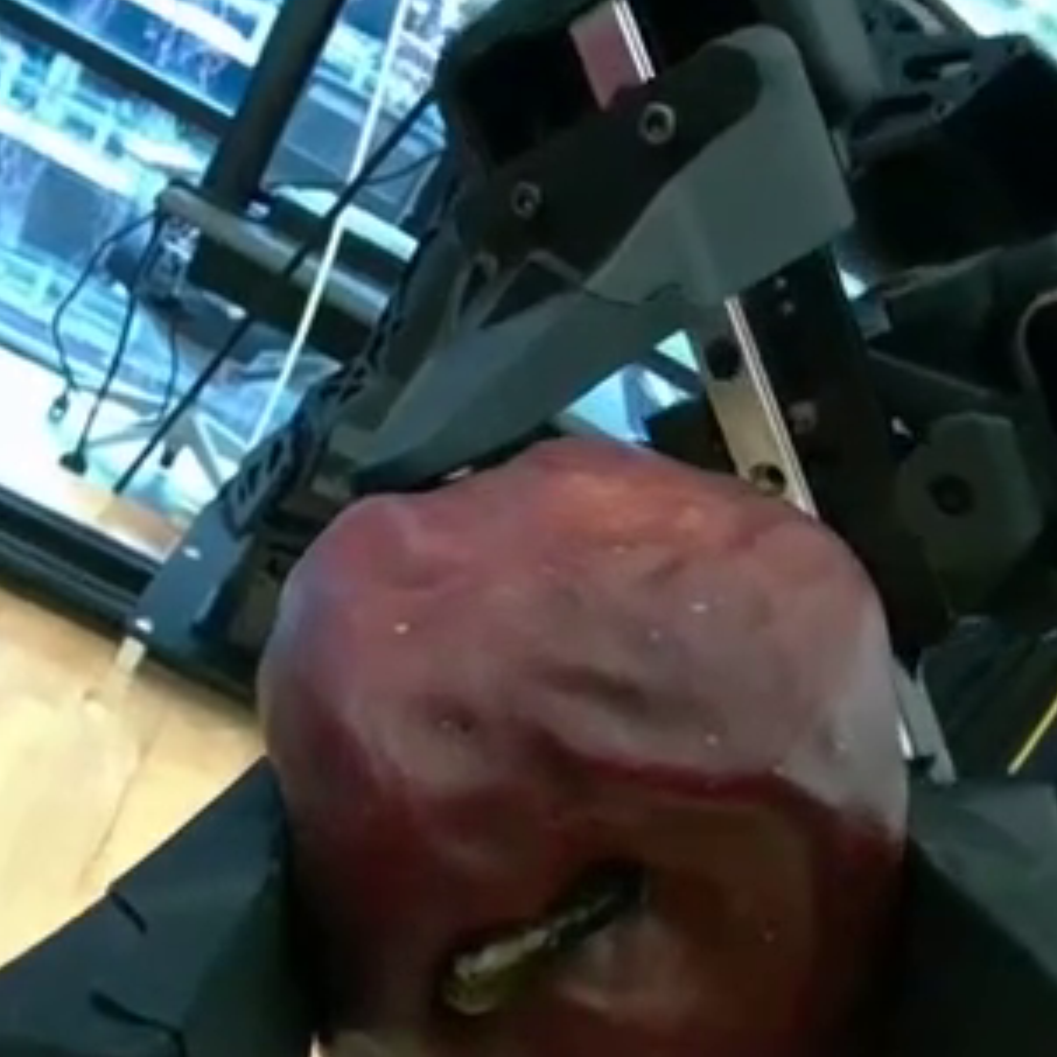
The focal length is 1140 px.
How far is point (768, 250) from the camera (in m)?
0.159
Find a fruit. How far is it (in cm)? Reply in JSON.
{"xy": [579, 670], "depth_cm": 8.2}
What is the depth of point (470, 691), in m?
0.083
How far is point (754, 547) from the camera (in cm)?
8.6
